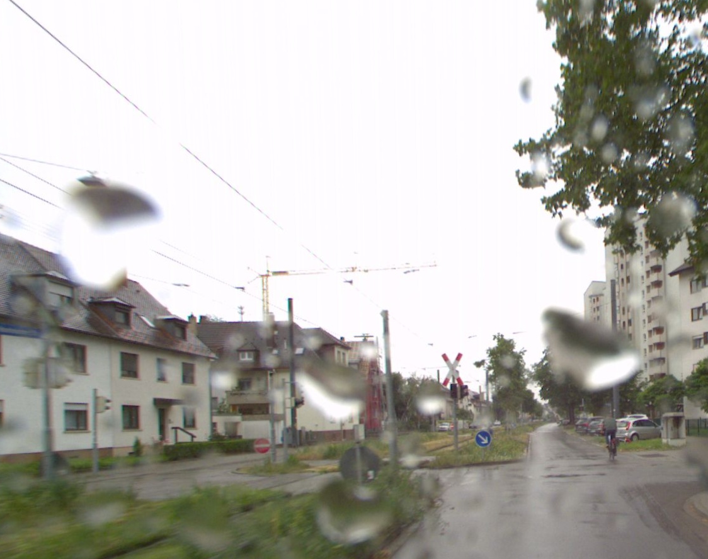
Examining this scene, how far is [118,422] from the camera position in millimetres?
35486

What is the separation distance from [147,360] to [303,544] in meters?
34.6

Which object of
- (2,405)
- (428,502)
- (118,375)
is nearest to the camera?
(428,502)

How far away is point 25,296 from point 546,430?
24.2 metres

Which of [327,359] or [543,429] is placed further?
[327,359]

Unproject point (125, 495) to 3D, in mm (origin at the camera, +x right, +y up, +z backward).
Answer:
(-4928, -4829, -14882)

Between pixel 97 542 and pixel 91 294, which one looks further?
pixel 91 294

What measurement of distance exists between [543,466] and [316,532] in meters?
16.5

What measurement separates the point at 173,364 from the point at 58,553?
33824 millimetres

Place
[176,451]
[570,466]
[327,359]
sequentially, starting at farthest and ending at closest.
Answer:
[327,359] > [176,451] > [570,466]

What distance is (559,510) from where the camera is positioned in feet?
29.7

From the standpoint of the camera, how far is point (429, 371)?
22.6m

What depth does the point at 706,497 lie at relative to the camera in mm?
9159

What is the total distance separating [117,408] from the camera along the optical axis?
35.7m

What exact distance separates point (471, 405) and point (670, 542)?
15.7 metres

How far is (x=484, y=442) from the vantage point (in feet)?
68.8

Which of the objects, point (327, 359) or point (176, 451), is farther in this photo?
point (327, 359)

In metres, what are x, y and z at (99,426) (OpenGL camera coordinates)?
(-12.09, -7.49, -34.24)

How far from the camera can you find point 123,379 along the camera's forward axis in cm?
3650

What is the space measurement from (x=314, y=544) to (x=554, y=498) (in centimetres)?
656

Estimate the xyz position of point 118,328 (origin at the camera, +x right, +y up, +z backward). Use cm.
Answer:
(-1165, -295, -3691)

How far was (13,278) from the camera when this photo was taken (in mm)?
33507

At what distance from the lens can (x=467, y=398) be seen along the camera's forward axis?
2176 cm
